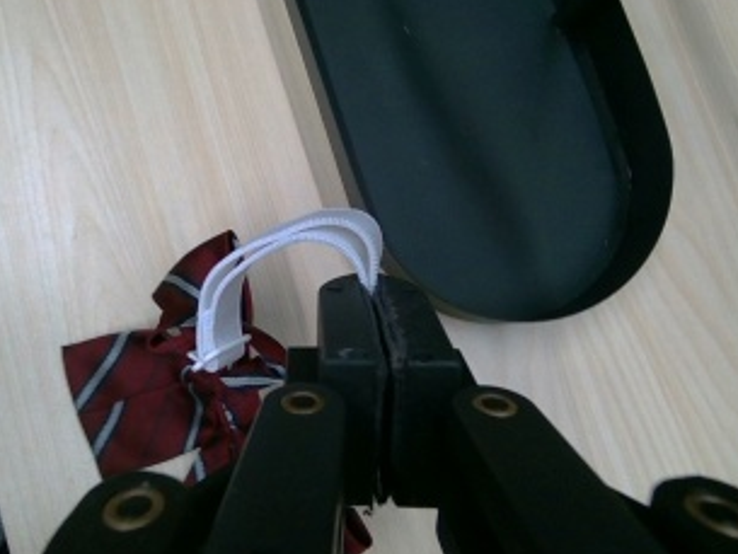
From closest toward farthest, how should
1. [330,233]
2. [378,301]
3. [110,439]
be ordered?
[378,301] < [330,233] < [110,439]

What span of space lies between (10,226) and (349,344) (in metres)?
0.23

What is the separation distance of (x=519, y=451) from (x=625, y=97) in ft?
0.90

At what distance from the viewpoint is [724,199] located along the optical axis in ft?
1.02

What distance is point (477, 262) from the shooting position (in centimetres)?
27.4

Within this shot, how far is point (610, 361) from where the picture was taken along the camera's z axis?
284 millimetres

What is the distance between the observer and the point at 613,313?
28.8cm

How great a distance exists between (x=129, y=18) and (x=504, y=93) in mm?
199

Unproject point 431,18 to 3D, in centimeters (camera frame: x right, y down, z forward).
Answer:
(3.3, -13.9, 28.6)

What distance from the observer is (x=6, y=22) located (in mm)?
243

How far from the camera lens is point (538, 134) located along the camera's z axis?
0.950 feet

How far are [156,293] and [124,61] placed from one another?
0.12 meters

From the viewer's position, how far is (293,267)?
257 mm

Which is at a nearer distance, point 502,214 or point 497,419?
point 497,419

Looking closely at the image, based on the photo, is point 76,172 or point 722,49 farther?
point 722,49

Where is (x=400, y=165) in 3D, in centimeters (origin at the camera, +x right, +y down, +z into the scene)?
(1.5, -5.7, 27.2)

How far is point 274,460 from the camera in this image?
5.9cm

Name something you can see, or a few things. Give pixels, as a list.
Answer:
- white strap (221,320)
